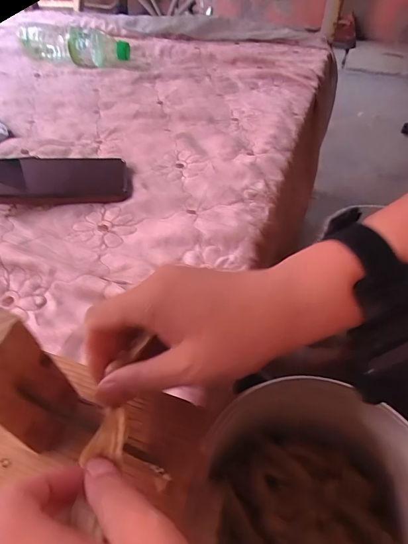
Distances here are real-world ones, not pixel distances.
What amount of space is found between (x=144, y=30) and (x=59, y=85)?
286mm

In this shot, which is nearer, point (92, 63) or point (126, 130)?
point (126, 130)

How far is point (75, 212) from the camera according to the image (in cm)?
42.8

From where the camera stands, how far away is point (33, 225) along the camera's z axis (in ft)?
1.362

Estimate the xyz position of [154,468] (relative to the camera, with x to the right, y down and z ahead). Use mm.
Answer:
(-30, 119, 223)

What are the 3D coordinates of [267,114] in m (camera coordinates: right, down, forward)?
(0.098, -0.243, 0.570)

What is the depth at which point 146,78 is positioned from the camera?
0.676 meters

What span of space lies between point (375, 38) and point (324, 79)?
1.106 metres

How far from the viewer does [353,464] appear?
1.601 feet

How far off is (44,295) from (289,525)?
0.394 metres

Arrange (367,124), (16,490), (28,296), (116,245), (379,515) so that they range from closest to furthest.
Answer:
(16,490)
(28,296)
(116,245)
(379,515)
(367,124)

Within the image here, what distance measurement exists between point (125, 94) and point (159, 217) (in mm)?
326

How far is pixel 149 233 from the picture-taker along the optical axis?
0.402 metres

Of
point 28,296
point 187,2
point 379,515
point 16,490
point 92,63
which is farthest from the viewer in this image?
point 187,2

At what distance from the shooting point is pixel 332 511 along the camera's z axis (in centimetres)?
45.6

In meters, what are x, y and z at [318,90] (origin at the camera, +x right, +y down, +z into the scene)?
(0.199, -0.317, 0.644)

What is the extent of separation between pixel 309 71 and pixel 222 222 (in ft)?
1.443

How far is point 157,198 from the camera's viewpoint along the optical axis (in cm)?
43.8

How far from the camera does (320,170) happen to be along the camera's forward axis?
106.7cm

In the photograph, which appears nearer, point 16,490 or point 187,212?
point 16,490

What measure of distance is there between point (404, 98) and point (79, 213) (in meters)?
1.249

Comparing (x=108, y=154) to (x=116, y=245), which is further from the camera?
(x=108, y=154)

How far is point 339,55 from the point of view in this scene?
1.532m
